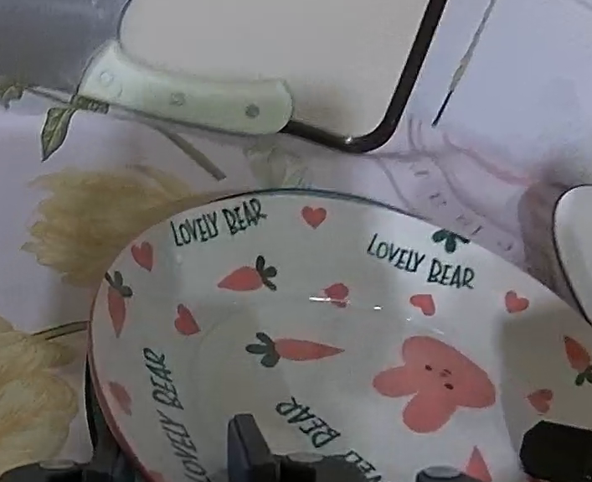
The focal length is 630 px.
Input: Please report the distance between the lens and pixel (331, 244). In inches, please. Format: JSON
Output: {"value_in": 10.0}
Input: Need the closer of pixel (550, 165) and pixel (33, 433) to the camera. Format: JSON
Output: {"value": "pixel (33, 433)"}
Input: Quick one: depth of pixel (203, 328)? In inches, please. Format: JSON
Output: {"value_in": 8.3}
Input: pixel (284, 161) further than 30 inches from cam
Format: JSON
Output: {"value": false}
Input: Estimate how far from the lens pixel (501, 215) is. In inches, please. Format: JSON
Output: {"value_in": 15.0}
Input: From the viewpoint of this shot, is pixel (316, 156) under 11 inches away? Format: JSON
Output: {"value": false}
